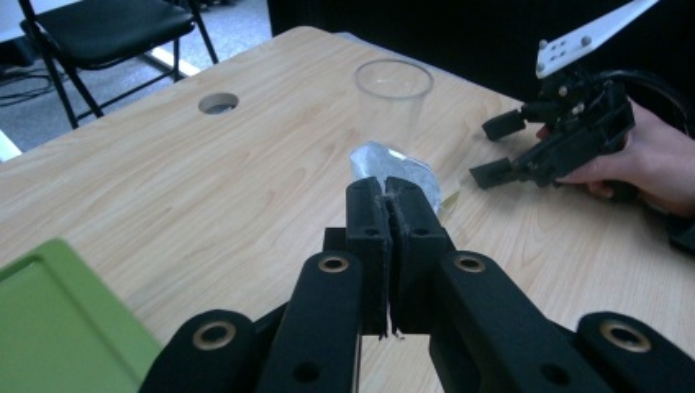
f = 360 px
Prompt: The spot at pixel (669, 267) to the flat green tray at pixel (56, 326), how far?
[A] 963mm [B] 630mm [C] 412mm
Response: C

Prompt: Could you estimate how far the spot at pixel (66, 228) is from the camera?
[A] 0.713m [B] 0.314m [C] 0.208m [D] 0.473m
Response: B

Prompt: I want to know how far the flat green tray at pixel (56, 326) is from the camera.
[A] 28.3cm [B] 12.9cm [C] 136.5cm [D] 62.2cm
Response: B

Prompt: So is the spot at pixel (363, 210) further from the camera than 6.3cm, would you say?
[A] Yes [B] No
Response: A

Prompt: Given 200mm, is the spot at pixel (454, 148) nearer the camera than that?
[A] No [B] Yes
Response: A

